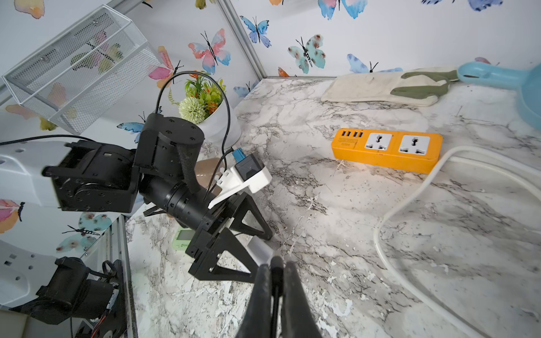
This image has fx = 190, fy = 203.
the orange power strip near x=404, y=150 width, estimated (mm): 56
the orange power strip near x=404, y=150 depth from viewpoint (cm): 28.4
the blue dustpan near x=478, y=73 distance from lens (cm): 30.1
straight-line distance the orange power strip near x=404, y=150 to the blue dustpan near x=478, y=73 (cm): 17.5
